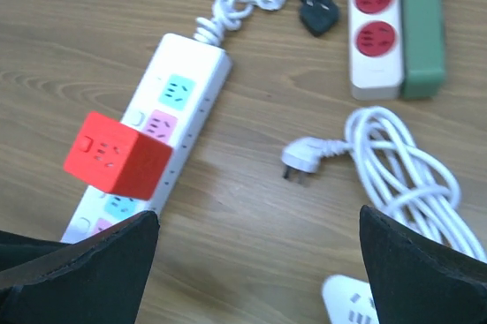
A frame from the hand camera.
If this photo were flipped left to right, which half would the red cube adaptor appear in, left or right? -> right
In the unaltered camera image, is the red cube adaptor to the right or left of the gripper? -> left
To hold on to the black plug for as long as possible while panning, which way should the camera go, right or left? -> right
If the long white power strip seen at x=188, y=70 is struck on the side facing toward the black plug, which way does it get knocked from the camera's view, left or right? -> left
Relative to the long white power strip, is a leftward gripper move in the camera view a move toward or away from it? -> toward
